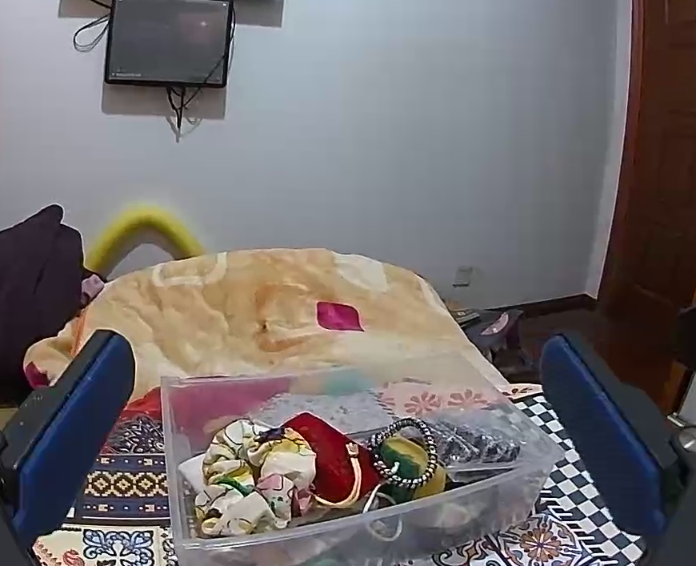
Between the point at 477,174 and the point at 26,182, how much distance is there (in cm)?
170.9

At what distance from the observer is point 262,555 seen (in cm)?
24.3

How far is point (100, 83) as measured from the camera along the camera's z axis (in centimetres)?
133.5

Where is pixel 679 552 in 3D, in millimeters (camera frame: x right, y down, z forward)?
(47, 42, 51)

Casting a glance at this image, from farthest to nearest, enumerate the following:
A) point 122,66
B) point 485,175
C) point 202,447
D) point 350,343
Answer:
1. point 485,175
2. point 122,66
3. point 350,343
4. point 202,447

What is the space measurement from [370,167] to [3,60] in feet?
4.462

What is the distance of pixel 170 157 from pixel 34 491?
159.5 centimetres

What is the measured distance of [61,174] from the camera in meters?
1.390

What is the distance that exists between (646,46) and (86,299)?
2.493 meters

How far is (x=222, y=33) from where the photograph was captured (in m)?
1.348

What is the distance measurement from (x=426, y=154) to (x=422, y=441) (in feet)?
5.281

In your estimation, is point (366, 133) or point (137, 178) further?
point (366, 133)

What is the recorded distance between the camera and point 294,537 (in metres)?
0.242

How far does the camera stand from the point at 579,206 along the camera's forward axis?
2.237 meters

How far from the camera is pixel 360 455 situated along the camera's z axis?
31.9 centimetres

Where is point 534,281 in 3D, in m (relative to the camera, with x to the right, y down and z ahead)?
(0.902, 0.015, 2.284)

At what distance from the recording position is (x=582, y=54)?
193.8 centimetres

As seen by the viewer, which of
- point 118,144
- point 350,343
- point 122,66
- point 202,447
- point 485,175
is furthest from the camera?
point 485,175

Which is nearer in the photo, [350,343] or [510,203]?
[350,343]

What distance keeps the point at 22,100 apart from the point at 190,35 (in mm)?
607

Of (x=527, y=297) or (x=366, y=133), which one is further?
(x=527, y=297)

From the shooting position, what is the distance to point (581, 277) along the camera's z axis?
2.417 metres

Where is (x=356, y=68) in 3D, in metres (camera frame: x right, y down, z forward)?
(0.032, -0.748, 1.610)
